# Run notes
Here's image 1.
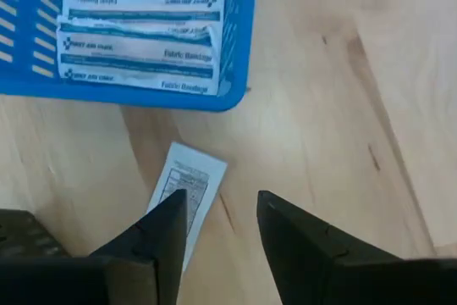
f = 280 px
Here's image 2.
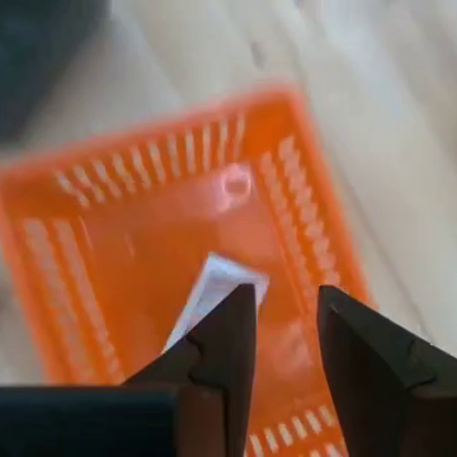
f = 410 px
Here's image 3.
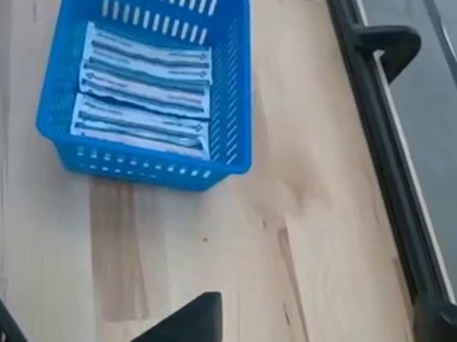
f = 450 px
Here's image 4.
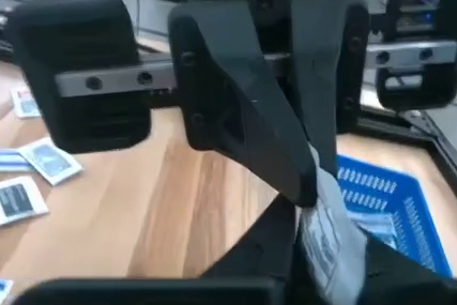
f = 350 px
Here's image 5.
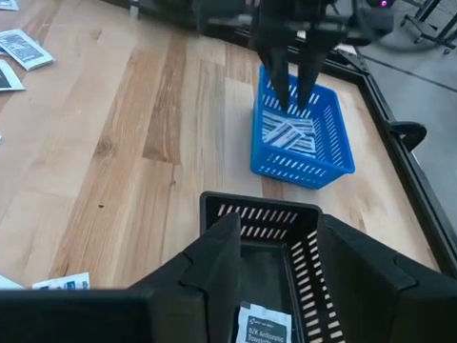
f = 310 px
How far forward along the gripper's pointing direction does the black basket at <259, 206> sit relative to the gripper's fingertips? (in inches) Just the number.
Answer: 5.6
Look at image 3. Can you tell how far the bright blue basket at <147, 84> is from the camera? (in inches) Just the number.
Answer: 12.6
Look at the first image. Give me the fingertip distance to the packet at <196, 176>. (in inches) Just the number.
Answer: 1.7
